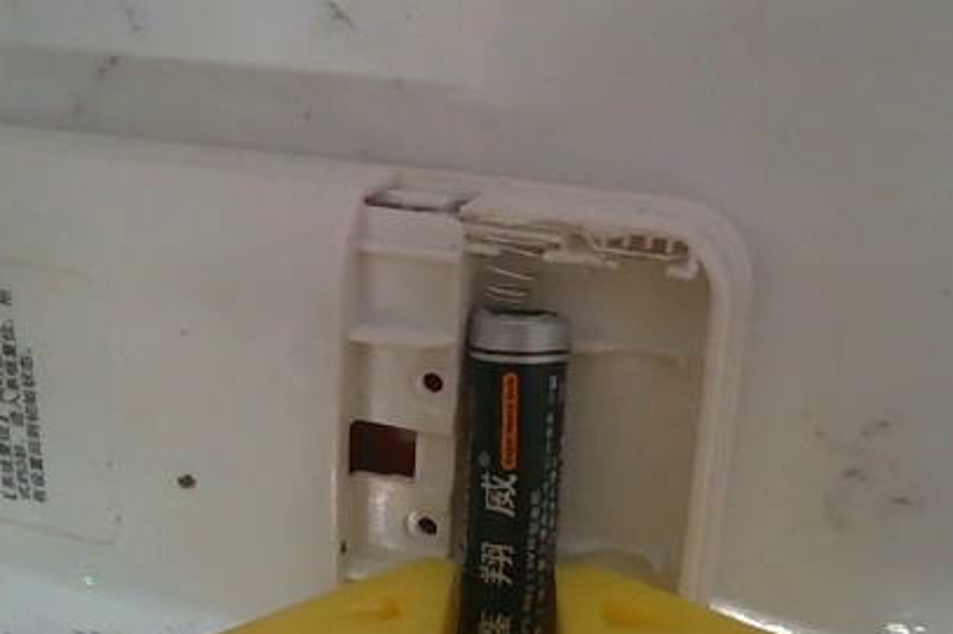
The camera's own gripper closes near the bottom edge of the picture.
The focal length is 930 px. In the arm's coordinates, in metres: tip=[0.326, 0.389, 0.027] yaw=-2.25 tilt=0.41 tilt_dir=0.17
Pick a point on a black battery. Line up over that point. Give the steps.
Black battery: pixel (517, 480)
Where the gripper would land: (505, 608)
Error right in the picture ≈ 0.002 m
Error up in the picture ≈ 0.016 m
Picture right, in the arm's axes = (cos(yaw), sin(yaw)) = (cos(-2.25), sin(-2.25)) = (-0.628, -0.778)
Picture up, in the arm's axes = (-sin(yaw), cos(yaw)) = (0.778, -0.628)
Move = error right * picture right + error up * picture up = 0.002 * (-0.628, -0.778) + 0.016 * (0.778, -0.628) = (0.011, -0.012) m
New position = tip + move = (0.326, 0.389) + (0.011, -0.012) = (0.337, 0.377) m
Distance to move = sqrt(0.011^2 + (-0.012)^2) = 0.016 m
Already lined up (within 0.02 m)? 0.016 < 0.02, so yes
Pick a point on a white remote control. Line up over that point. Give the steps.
White remote control: pixel (172, 386)
Where the gripper would land: (505, 608)
Error right in the picture ≈ -0.034 m
Error up in the picture ≈ 0.021 m
Picture right, in the arm's axes = (cos(yaw), sin(yaw)) = (cos(-2.25), sin(-2.25)) = (-0.628, -0.778)
Picture up, in the arm's axes = (-sin(yaw), cos(yaw)) = (0.778, -0.628)
Move = error right * picture right + error up * picture up = -0.034 * (-0.628, -0.778) + 0.021 * (0.778, -0.628) = (0.038, 0.013) m
New position = tip + move = (0.326, 0.389) + (0.038, 0.013) = (0.364, 0.402) m
Distance to move = sqrt(0.038^2 + 0.013^2) = 0.040 m
Already lined up (within 0.02 m)? 0.040 >= 0.02, so no
